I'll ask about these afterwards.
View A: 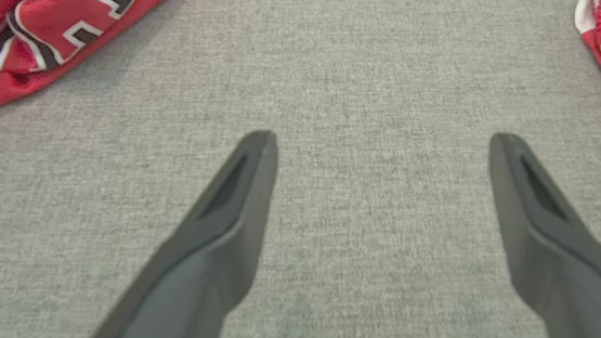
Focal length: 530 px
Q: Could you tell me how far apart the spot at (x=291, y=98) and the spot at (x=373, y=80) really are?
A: around 3.1 centimeters
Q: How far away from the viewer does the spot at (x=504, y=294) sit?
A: around 14.5 centimeters
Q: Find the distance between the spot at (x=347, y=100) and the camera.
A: around 18.8 centimeters
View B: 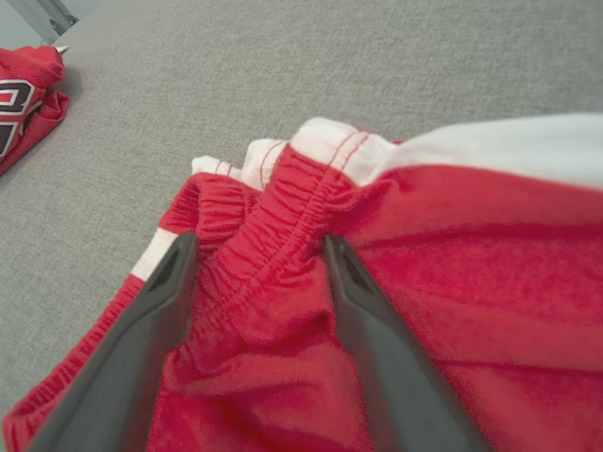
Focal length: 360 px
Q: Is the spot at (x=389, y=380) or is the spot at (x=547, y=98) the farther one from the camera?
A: the spot at (x=547, y=98)
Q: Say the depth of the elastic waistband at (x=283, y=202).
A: around 11.4 centimeters
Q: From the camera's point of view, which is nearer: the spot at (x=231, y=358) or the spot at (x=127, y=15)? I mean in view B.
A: the spot at (x=231, y=358)
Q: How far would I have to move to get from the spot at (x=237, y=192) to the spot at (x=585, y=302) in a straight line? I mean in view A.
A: around 5.5 centimeters
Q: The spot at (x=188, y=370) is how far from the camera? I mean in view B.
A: around 10.5 centimeters
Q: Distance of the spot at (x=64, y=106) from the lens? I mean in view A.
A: around 19.2 centimeters
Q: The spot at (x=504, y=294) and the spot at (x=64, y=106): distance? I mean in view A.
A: around 15.5 centimeters
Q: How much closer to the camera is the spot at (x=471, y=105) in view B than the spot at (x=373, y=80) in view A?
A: 5.3 centimeters
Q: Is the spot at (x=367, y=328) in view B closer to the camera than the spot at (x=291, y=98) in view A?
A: yes
